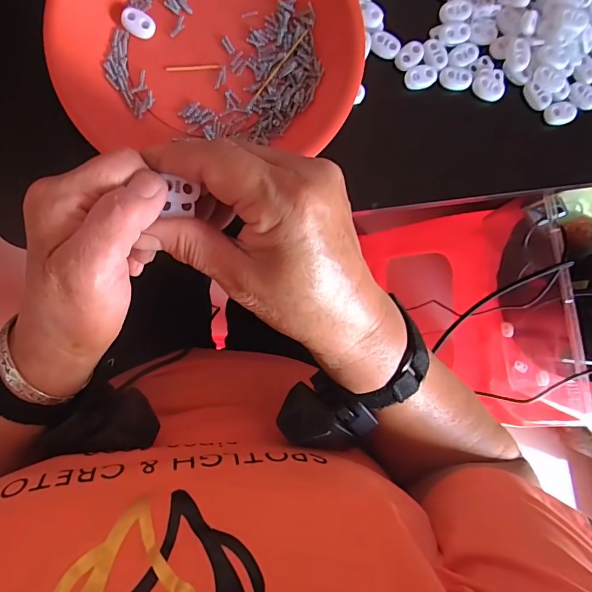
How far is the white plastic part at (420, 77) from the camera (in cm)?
29.4
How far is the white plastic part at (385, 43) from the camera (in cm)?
29.3
